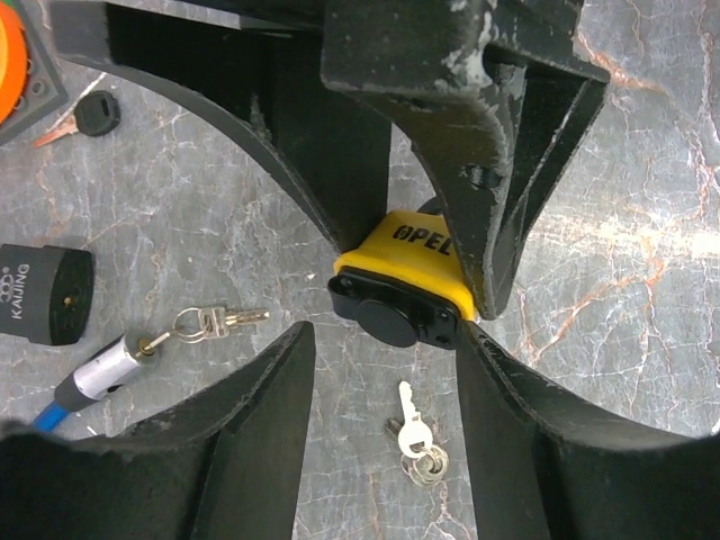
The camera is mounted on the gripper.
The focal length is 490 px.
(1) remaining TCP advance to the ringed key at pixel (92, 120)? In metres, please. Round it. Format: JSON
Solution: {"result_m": 0.18}
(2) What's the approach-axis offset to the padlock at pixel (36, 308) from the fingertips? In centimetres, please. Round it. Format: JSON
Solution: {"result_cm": 8}
